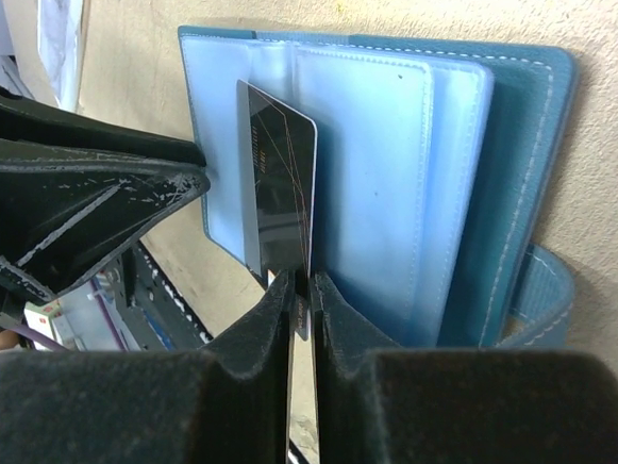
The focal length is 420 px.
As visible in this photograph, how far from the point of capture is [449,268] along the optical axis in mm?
97

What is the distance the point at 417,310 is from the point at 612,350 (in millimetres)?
43

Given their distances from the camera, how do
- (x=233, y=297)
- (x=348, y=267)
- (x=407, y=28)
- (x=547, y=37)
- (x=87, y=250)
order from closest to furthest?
(x=547, y=37)
(x=407, y=28)
(x=348, y=267)
(x=87, y=250)
(x=233, y=297)

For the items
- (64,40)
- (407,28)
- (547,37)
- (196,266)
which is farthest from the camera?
(64,40)

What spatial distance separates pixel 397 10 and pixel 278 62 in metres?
0.040

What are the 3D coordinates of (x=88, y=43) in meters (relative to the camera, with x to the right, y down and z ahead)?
(-0.154, -0.132, 0.288)

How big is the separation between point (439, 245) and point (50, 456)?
84mm

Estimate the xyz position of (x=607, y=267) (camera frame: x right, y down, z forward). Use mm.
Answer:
(63, 8, 87)

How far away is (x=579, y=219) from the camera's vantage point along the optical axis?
8.9 centimetres

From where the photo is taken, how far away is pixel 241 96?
14.7 cm

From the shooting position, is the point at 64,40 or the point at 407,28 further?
the point at 64,40

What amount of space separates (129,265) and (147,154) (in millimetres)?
194

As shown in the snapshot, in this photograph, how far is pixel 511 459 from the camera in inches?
1.16

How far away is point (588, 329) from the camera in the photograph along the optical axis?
94 millimetres

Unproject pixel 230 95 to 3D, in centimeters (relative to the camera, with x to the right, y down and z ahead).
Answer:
(-2.9, -5.0, 15.4)

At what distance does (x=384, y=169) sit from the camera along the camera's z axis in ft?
0.341

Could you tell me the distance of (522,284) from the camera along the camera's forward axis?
0.319 ft

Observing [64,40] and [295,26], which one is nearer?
[295,26]

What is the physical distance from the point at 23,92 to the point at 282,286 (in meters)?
0.551

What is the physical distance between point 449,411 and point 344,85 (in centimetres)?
9.2

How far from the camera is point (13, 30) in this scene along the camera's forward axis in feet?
1.521

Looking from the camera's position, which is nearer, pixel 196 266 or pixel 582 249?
pixel 582 249

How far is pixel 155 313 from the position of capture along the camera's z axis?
1.118 feet
